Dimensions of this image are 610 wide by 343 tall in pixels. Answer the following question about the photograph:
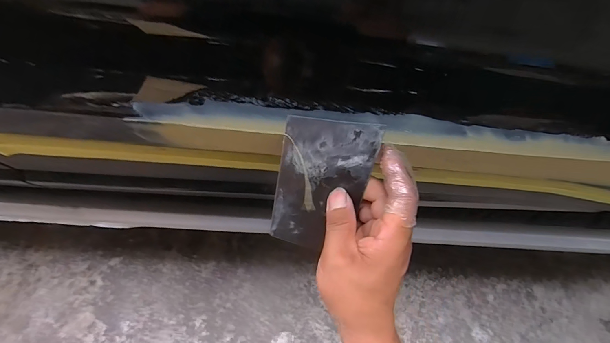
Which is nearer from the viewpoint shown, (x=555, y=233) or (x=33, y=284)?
(x=555, y=233)

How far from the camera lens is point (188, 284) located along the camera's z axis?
0.716 meters

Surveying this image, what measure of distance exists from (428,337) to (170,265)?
601 mm

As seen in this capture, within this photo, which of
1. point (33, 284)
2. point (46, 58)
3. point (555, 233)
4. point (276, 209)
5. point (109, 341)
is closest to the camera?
point (276, 209)

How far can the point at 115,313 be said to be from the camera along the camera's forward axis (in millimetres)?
688

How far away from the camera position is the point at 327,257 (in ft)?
0.767

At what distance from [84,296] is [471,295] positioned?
0.883 metres

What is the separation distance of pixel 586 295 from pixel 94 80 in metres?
1.065

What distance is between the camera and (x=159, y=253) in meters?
0.773

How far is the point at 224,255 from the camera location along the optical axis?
755 millimetres

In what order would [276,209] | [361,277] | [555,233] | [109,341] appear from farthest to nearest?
1. [109,341]
2. [555,233]
3. [276,209]
4. [361,277]

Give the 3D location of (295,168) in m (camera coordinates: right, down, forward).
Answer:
(-0.007, -0.003, 0.262)

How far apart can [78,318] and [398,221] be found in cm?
77.5

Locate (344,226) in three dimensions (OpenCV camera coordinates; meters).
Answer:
(0.032, 0.043, 0.240)

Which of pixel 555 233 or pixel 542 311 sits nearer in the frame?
pixel 555 233

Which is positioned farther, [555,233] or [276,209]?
[555,233]

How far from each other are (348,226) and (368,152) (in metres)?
0.060

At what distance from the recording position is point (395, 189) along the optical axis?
225 millimetres

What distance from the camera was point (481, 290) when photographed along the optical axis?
2.264 ft

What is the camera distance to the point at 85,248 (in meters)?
0.772

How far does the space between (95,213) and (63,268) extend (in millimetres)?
389

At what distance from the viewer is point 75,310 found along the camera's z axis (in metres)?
0.696

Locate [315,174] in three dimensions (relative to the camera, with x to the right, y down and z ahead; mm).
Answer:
(9, 3, 260)
